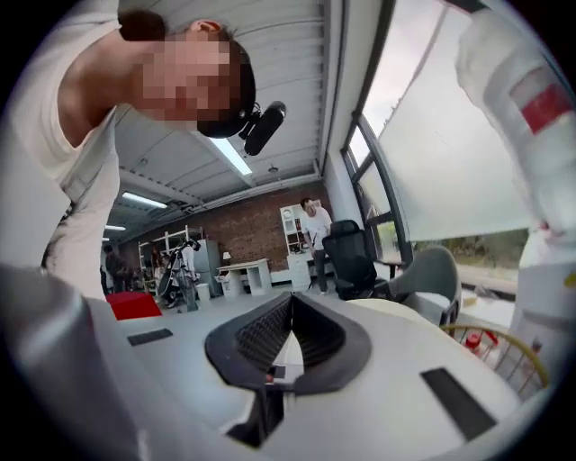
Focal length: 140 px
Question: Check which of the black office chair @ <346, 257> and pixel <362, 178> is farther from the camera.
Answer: Pixel <362, 178>.

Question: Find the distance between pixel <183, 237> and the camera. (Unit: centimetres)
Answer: About 359.0 cm.

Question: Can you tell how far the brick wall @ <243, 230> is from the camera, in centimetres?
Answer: About 361.4 cm.

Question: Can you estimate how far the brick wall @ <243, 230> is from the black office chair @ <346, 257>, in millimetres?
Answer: About 3000 mm.

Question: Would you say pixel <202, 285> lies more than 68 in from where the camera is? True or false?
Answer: True.

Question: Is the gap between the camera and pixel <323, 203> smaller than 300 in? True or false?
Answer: True.

